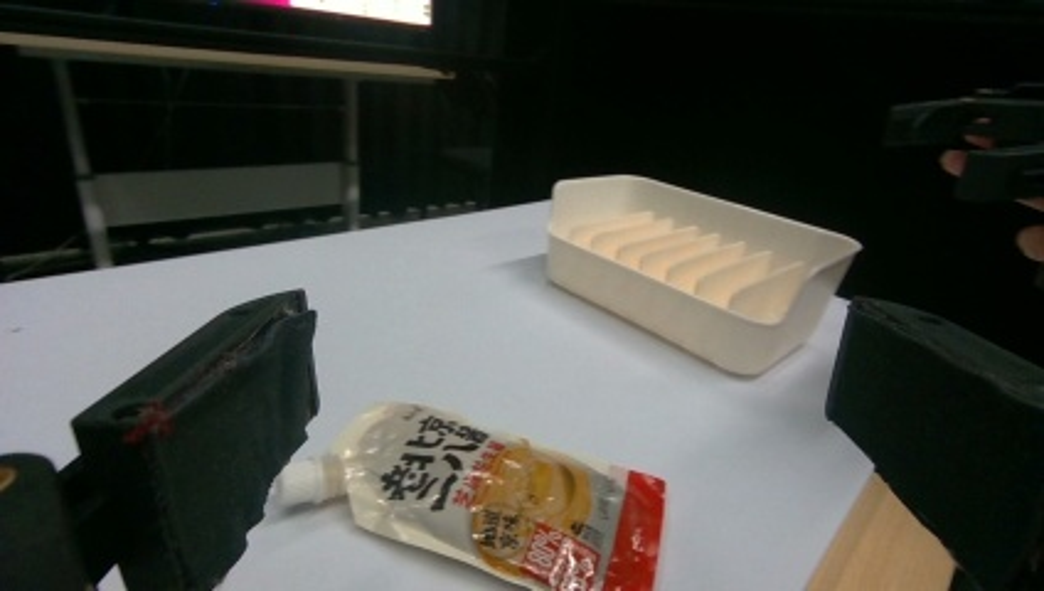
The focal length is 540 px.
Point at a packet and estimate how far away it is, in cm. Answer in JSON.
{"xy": [542, 515], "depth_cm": 23.4}
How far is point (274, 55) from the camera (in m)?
1.14
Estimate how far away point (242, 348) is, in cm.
7.2
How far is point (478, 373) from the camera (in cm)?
36.0
